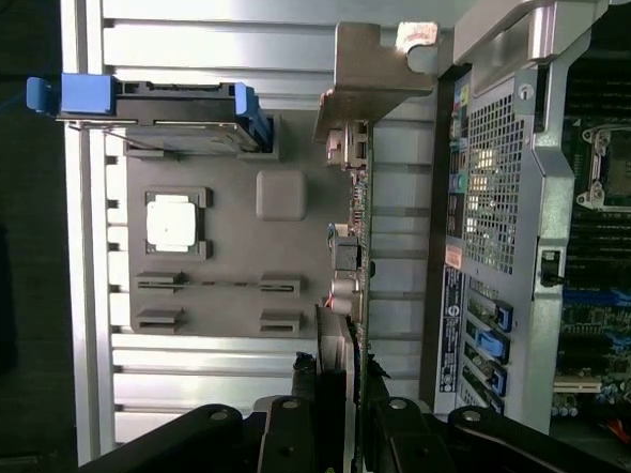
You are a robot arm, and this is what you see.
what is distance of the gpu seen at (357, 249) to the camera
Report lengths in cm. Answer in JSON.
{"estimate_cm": 14.4}
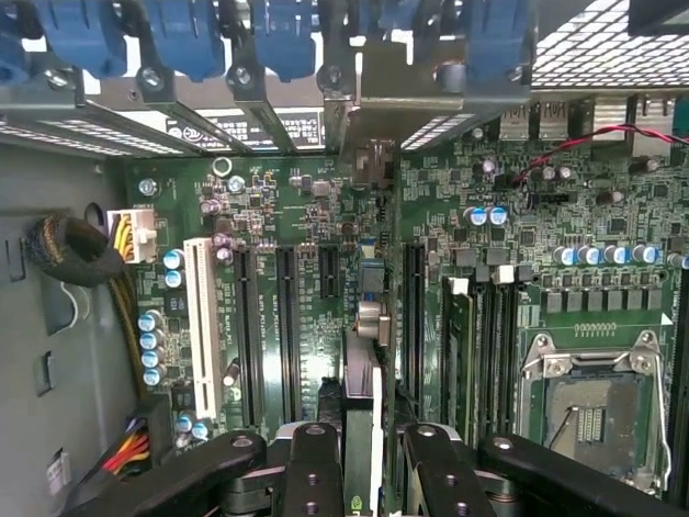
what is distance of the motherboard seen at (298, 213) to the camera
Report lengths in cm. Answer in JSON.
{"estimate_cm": 21.0}
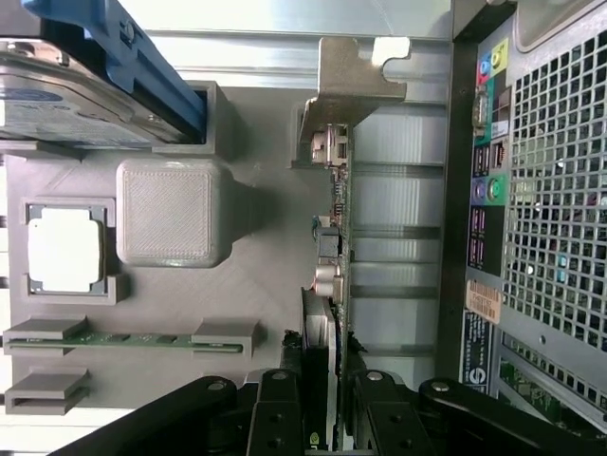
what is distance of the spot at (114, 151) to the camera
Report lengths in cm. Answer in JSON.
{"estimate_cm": 23.2}
